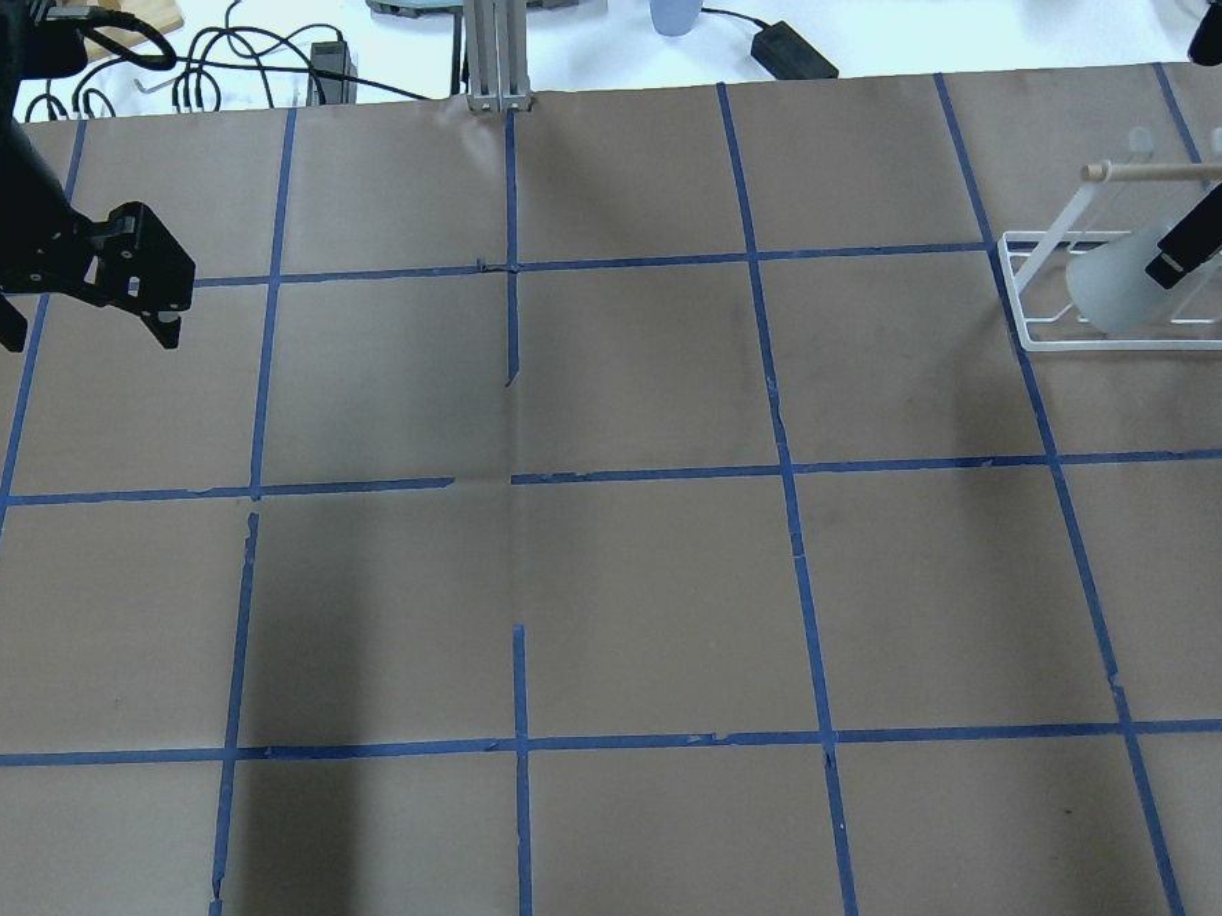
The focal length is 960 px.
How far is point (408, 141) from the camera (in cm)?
105.8
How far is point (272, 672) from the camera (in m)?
0.82
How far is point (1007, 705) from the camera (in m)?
0.78
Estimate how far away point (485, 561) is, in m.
0.85
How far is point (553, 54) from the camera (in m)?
1.21
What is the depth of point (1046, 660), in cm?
79.4
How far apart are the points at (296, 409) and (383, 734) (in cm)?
32.7
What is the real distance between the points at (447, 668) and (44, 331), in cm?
55.4
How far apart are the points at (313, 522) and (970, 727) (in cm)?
57.9
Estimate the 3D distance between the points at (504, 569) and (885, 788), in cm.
35.3
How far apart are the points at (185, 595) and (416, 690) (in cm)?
22.9
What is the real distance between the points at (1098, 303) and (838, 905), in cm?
53.8
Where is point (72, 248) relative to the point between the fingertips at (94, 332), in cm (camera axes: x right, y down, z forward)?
3.0, -2.4, -9.7
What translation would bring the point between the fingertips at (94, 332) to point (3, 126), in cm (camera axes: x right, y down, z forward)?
2.3, -6.3, -14.9
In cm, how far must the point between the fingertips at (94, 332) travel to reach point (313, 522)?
34.5
